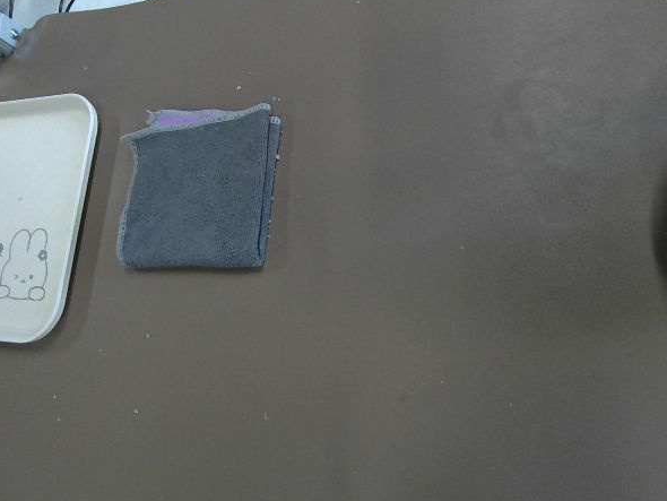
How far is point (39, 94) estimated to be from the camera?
49.8 centimetres

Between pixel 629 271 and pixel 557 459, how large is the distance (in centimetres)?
11.4

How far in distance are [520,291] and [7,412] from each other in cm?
40.9

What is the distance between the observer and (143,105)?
45.2 centimetres

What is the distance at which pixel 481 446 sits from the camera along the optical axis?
30.4cm

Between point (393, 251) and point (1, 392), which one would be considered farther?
point (1, 392)

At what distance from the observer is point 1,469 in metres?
0.410

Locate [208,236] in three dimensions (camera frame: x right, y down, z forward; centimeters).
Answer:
(-9.3, -1.0, 38.7)

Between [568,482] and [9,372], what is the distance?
0.425 meters

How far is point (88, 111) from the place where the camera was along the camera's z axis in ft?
1.507

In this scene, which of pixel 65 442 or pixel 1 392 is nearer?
pixel 65 442

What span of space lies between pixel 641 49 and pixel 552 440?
245 millimetres

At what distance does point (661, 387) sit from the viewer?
0.283 metres

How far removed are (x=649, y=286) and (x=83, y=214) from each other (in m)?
0.423

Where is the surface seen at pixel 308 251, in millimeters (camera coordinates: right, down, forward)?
(-18, 1, 369)

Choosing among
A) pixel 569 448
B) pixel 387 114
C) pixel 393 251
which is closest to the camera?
pixel 569 448

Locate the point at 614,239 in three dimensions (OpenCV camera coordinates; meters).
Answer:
(0.164, -0.007, 0.308)

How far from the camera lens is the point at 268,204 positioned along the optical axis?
38.4 cm

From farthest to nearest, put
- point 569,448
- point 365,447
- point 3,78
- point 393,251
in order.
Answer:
point 3,78
point 393,251
point 365,447
point 569,448

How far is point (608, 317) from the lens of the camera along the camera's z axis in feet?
0.983

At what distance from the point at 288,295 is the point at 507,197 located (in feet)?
0.522

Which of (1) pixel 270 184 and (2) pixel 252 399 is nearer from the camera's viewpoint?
(2) pixel 252 399

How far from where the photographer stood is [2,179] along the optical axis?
1.590ft
